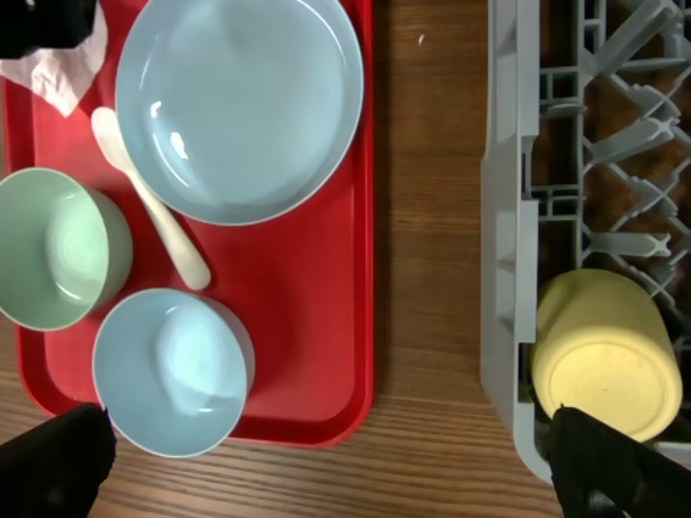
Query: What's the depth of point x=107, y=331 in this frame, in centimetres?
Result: Depth: 32.7 centimetres.
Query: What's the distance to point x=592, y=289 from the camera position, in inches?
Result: The camera is 9.7 inches from point x=592, y=289.
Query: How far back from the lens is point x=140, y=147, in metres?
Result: Approximately 0.345 metres.
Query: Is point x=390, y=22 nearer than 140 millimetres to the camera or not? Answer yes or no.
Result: no
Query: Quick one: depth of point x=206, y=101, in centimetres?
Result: Maybe 34.3 centimetres.
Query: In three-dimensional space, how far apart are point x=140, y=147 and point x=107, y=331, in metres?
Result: My estimate is 0.138 metres.
